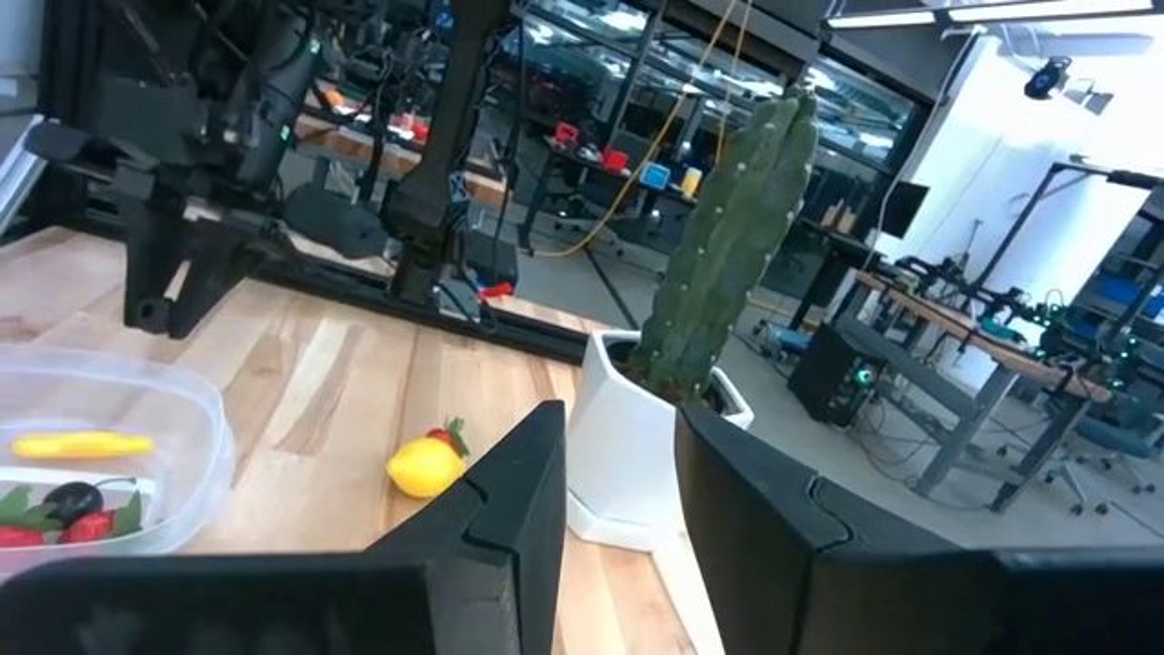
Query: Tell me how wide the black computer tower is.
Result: Just about 44.5 cm.
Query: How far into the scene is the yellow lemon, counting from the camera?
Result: The depth is 43.0 cm.
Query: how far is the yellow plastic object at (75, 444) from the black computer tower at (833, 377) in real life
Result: It comes to 360.7 cm.
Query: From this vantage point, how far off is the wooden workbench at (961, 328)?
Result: Close to 304.5 cm.
